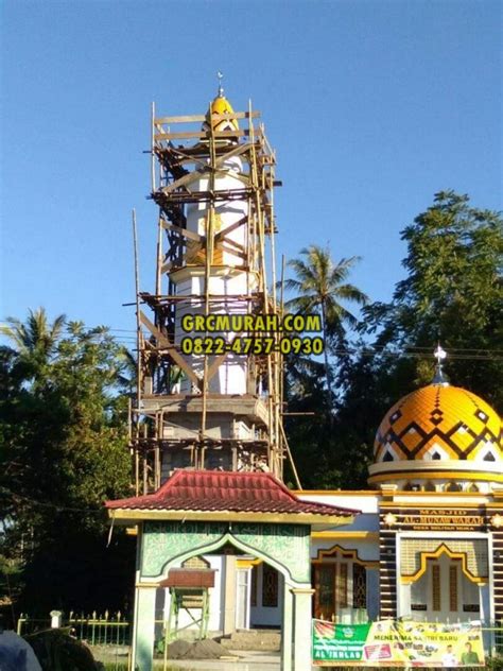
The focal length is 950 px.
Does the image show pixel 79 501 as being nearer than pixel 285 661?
No

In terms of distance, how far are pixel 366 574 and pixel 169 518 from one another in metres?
12.0

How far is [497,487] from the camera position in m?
25.3

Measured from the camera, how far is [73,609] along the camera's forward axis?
30.0 metres

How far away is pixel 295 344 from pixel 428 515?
8674 millimetres

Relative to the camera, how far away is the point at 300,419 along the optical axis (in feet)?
142

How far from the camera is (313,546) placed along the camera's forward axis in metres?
24.4

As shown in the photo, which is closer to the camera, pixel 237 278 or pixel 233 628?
pixel 233 628

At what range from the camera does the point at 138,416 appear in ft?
89.0

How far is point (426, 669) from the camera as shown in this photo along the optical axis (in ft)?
53.0

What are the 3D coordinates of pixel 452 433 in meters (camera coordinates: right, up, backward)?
(5.49, -2.68, -26.03)

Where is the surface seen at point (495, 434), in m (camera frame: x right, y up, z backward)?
(6.77, -2.76, -26.50)

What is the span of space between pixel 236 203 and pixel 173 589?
40.1ft

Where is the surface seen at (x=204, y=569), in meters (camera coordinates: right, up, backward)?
(-1.20, -5.92, -24.14)

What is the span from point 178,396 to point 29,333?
11.4 m

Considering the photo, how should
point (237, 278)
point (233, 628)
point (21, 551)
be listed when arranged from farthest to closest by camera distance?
1. point (21, 551)
2. point (237, 278)
3. point (233, 628)

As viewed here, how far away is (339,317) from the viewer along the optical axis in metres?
45.5

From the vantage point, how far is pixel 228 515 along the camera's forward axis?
536 inches

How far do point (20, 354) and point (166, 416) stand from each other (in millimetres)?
9996

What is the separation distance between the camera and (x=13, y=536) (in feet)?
112

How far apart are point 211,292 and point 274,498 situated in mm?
14339

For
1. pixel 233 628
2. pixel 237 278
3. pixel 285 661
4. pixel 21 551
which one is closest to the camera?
pixel 285 661

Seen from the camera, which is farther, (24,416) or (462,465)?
(24,416)
